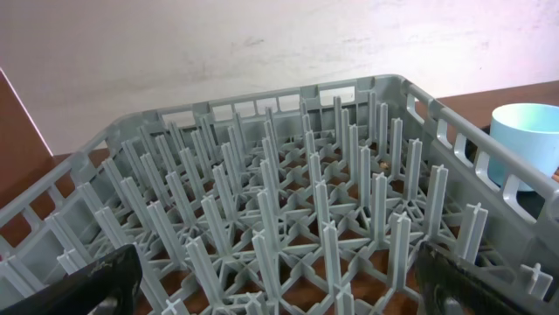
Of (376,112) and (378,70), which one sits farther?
(378,70)

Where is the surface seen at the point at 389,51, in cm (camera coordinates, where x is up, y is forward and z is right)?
(21.0, 55.5, 21.3)

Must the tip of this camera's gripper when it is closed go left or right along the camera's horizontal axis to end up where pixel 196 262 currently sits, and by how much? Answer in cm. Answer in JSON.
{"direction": "left", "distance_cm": 6.6}

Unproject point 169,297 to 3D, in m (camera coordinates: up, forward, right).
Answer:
(-0.138, 0.281, -0.111)

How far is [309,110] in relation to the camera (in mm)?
502

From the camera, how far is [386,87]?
18.62 inches

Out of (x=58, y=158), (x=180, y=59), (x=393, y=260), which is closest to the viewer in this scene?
(x=393, y=260)

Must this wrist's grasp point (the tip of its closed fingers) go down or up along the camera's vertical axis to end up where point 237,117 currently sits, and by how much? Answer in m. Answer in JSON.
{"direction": "up", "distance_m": 0.105}

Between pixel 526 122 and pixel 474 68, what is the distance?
29.4 cm

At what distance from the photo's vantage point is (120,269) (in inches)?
3.29

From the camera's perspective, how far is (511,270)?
245 millimetres

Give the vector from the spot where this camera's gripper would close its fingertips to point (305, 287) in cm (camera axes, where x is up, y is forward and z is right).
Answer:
(-8.9, 17.4, 2.4)

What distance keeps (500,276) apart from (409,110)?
9.76 inches

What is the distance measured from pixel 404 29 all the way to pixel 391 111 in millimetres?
188

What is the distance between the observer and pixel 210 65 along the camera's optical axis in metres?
0.57

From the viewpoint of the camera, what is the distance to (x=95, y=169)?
16.14 inches

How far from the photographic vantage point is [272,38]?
0.54m

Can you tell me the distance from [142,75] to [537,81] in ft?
2.69

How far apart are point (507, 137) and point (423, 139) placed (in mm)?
97

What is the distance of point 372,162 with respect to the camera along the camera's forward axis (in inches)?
16.24

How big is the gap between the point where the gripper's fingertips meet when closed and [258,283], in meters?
0.20

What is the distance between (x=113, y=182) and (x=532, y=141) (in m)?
0.53

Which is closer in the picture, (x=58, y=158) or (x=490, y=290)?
(x=490, y=290)

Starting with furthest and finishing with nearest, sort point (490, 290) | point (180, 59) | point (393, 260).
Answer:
1. point (180, 59)
2. point (393, 260)
3. point (490, 290)

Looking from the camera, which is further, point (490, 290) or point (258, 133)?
point (258, 133)

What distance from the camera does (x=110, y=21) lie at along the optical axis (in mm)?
528

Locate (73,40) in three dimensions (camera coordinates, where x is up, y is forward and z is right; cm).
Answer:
(22.8, 54.5, -40.2)
